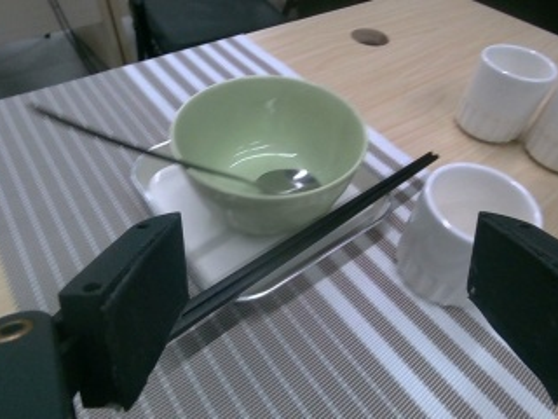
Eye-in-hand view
Question: How far back from the lens is the spoon at 285,180? Round it.
Answer: Estimated at 26 centimeters.

Question: how far apart the striped runner at 408,367 and the spoon at 285,180
Round it.
Answer: Around 14 centimeters, point to point.

Question: For this image, determine the depth of the striped runner at 408,367. Round it.
Answer: Roughly 21 centimeters.

